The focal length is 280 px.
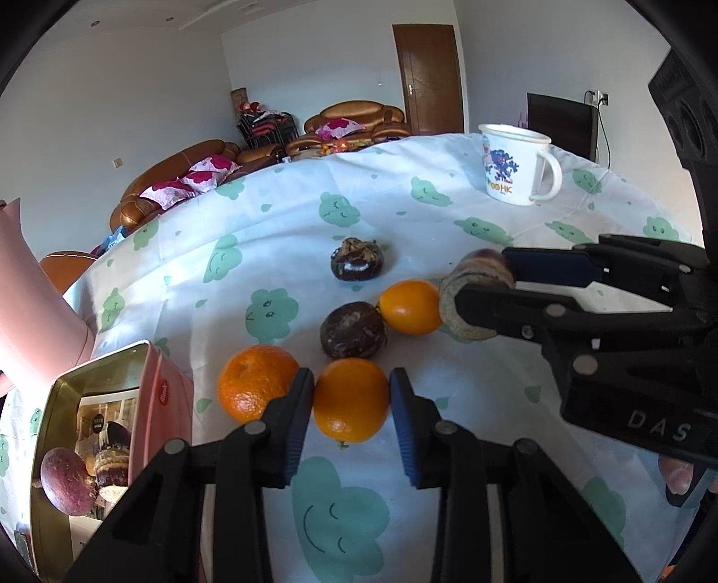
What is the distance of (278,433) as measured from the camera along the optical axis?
0.253ft

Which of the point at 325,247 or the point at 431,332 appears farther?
the point at 325,247

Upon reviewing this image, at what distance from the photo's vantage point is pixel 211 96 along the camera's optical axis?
2.666 meters

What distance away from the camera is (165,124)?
2.083m

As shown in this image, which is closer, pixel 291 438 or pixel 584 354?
pixel 584 354

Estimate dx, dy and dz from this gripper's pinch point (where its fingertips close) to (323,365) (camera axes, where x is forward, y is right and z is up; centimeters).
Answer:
(3.5, -1.7, -0.1)

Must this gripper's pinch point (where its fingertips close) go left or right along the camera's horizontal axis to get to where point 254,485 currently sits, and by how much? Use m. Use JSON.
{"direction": "left", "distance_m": 0.025}

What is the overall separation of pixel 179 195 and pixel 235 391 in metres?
2.358

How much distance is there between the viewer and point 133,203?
1.676m

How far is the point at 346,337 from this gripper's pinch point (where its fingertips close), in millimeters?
28

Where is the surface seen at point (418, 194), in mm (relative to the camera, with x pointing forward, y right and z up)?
(330, 88, 146)

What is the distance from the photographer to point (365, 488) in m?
0.109

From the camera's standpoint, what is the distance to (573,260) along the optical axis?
0.099 meters

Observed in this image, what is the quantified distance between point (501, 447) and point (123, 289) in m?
0.395

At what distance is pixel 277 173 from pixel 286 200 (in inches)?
1.76

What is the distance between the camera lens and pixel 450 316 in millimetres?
121

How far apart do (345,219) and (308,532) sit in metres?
0.293

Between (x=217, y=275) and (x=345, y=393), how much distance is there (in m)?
0.221

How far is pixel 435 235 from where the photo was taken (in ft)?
0.827

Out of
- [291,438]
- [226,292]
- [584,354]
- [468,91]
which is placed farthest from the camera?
[468,91]

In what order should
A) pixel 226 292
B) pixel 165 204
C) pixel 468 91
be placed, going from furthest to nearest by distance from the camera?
pixel 468 91 > pixel 165 204 > pixel 226 292

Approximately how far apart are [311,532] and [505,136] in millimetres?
387

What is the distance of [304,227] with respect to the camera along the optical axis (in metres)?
0.298

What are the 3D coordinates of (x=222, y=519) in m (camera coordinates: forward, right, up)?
(0.043, -0.029, -0.048)

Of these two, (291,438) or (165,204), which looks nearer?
(291,438)

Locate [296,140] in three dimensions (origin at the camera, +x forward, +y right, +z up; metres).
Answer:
(2.958, -0.686, 2.095)

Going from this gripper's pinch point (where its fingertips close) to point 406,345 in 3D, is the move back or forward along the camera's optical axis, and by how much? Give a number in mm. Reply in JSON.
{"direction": "forward", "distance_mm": 37}
